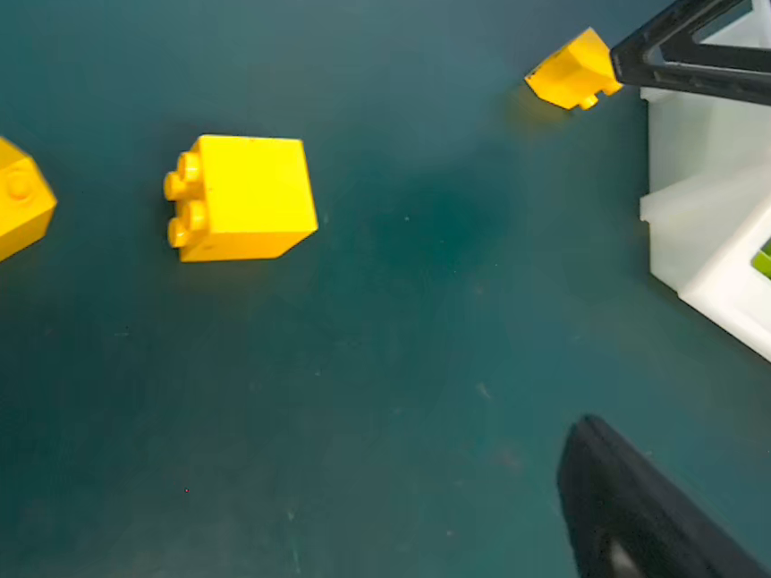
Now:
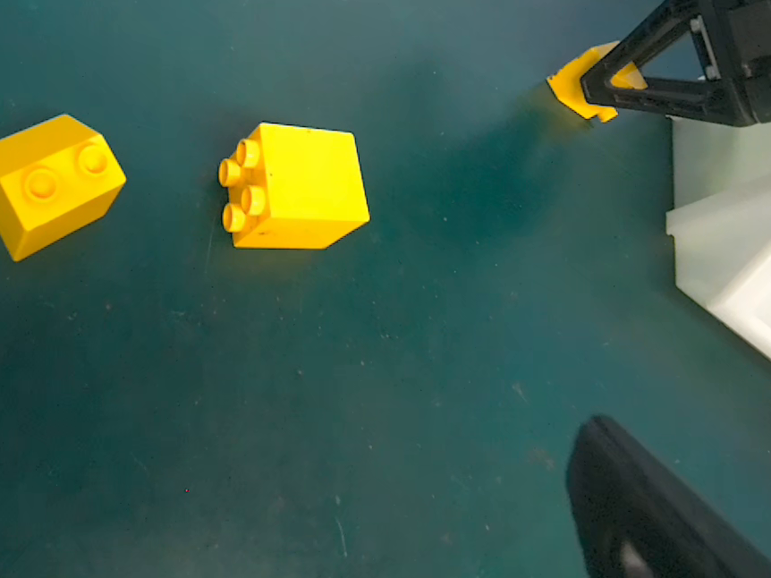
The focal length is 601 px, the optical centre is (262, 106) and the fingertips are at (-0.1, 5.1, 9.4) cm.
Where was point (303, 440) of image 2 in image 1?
[254, 457]
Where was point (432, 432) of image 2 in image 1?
[392, 440]
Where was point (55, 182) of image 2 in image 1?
out of view
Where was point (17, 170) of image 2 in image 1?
out of view
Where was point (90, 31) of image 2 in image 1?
[27, 47]
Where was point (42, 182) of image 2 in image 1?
out of view
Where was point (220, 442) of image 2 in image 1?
[165, 464]
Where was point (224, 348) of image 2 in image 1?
[170, 367]
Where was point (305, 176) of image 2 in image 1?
[248, 188]
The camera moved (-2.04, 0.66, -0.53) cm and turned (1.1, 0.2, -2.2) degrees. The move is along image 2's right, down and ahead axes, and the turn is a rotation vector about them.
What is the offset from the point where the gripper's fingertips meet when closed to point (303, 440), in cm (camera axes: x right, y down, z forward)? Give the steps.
Match in image 1: (254, 457)
Lens distortion: small
Without the rotation = (254, 457) rotated by (-1.1, -0.2, 2.2) degrees = (238, 472)
Parallax in x = 238 - 303 = -65 px
Pixels from centre = 238 - 262 = -24 px
Depth = (focal length * move right - pixels from centre * move ahead) / parallax = (601 * (-2.04) - (-24) * (-0.53)) / (-65) = (-1226.04 - 12.72) / (-65) = -1238.76 / (-65) = 19.1 cm
Right of the camera: about 1.3 cm
Down from the camera: about 9.8 cm
Offset = (right, down, depth) - fingertips = (1.3, 9.8, 19.1) - (-0.1, 5.1, 9.4) = (1.4, 4.7, 9.7) cm
Between the fingers? no
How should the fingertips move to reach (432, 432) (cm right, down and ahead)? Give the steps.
Match in image 1: (392, 440)
Lens distortion: small
Without the rotation = (392, 440) rotated by (-1.1, -0.2, 2.2) degrees = (378, 460)
Parallax in x = 378 - 432 = -54 px
Pixels from centre = 378 - 262 = 116 px
Depth = (focal length * move right - pixels from centre * move ahead) / parallax = (601 * (-2.04) - 116 * (-0.53)) / (-54) = (-1226.04 - (-61.48)) / (-54) = -1164.56 / (-54) = 21.6 cm
Right of the camera: about 6.1 cm
Down from the camera: about 10.8 cm
Offset = (right, down, depth) - fingertips = (6.1, 10.8, 21.6) - (-0.1, 5.1, 9.4) = (6.2, 5.7, 12.2) cm
Between the fingers? no
